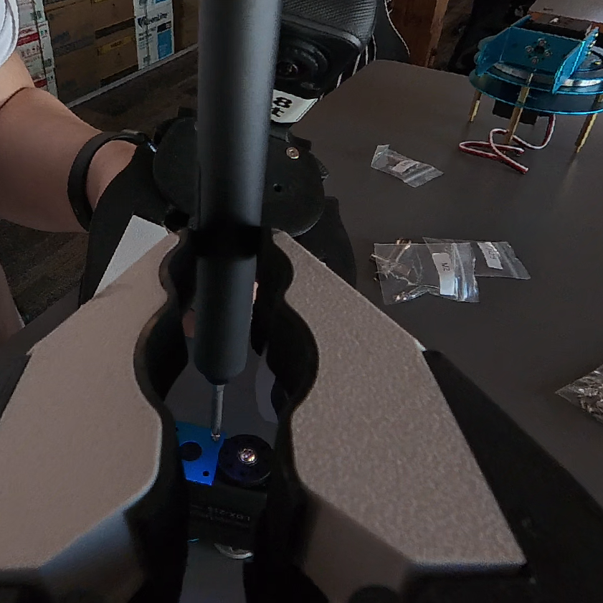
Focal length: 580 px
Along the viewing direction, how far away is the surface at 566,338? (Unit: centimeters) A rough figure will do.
about 35 cm
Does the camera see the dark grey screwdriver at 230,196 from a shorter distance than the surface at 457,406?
no
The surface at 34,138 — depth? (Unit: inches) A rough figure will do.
about 13 in
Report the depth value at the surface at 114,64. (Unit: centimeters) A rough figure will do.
about 329 cm
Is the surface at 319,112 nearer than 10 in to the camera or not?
no
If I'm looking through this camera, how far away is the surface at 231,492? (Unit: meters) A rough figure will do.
about 0.20 m
